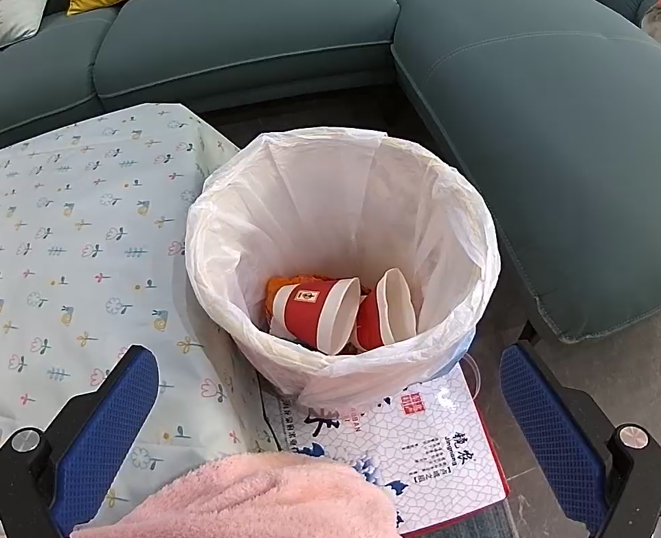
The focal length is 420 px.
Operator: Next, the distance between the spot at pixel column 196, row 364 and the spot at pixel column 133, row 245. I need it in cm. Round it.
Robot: 14 cm
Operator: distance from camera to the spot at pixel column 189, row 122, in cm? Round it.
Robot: 49 cm
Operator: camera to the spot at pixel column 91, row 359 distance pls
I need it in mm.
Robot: 309 mm
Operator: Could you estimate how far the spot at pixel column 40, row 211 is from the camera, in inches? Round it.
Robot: 16 in
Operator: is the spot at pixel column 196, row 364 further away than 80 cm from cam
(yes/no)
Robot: No
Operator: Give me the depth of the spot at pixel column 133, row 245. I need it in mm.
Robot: 376 mm
